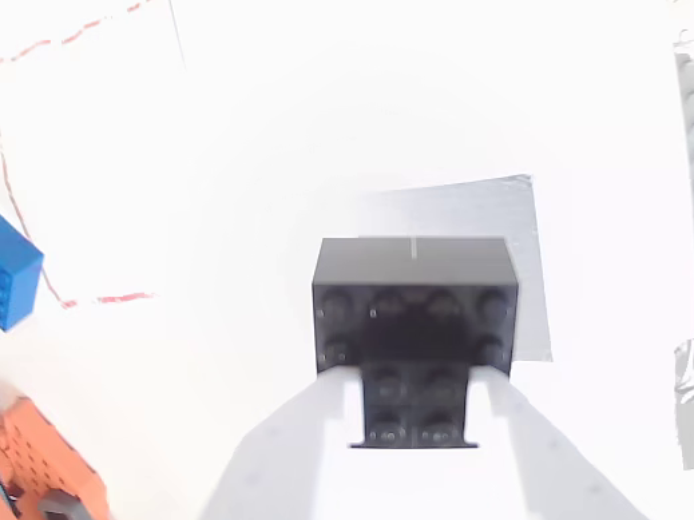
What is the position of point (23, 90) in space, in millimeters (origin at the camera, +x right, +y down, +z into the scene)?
(-118, -60, 229)

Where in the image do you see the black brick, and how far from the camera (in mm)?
(415, 302), 114 mm

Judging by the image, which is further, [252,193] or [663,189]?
[252,193]

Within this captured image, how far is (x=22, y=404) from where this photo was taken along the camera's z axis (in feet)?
0.969

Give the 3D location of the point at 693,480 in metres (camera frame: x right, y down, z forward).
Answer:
(0.111, 0.073, 0.205)

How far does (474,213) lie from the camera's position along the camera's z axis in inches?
7.63

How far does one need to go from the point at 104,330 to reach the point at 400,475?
0.121 meters

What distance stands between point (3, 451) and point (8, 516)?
36 mm

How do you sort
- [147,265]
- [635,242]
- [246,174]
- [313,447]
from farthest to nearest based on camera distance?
1. [147,265]
2. [246,174]
3. [635,242]
4. [313,447]

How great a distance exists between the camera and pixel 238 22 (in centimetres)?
19.3

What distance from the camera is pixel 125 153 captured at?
8.82 inches

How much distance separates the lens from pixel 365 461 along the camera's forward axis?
24.4 cm

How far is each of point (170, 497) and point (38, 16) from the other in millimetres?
202

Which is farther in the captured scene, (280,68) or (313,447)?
(280,68)

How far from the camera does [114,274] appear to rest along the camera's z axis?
0.812ft

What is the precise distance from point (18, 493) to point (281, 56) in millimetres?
260

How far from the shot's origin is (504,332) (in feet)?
0.377

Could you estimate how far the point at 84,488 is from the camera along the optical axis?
11.60 inches
